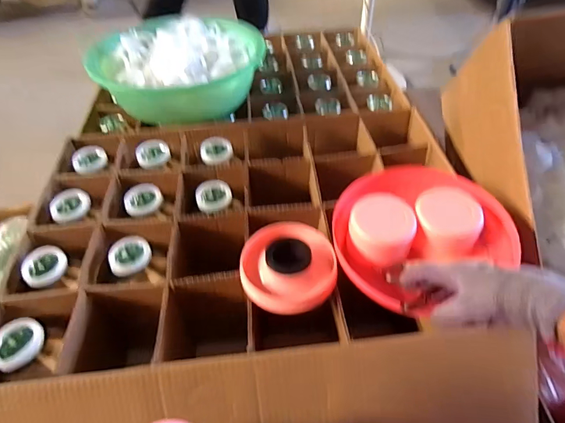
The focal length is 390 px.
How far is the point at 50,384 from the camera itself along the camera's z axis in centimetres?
42.5

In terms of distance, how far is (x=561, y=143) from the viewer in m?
0.693

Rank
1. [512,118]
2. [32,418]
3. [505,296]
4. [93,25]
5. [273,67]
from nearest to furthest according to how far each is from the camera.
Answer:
[505,296], [32,418], [512,118], [273,67], [93,25]

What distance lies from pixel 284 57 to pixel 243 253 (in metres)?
0.712

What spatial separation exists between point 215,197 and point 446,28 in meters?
2.232

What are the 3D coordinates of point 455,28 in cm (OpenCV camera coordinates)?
(101.0, -107.4, 227.8)

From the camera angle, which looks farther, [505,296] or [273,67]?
[273,67]

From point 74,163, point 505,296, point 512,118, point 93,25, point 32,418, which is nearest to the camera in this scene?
point 505,296

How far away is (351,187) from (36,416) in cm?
47.2

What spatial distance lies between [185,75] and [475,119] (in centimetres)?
52.8

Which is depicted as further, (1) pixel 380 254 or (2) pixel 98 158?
(2) pixel 98 158

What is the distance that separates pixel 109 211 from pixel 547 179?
707 millimetres

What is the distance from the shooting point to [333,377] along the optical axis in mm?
456

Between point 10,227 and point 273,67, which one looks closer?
point 10,227

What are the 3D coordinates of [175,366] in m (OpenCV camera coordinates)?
(-0.122, 0.176, 0.442)

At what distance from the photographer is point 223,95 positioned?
76.0 cm

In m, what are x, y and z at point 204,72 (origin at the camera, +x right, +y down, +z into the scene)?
(-0.152, -0.270, 0.756)

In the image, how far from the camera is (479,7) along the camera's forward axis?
2194 mm

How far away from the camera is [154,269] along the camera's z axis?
0.585 meters

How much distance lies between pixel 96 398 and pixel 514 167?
62.5 cm

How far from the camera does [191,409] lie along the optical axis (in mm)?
447

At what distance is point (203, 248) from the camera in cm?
60.5

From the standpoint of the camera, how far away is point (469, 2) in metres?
2.187
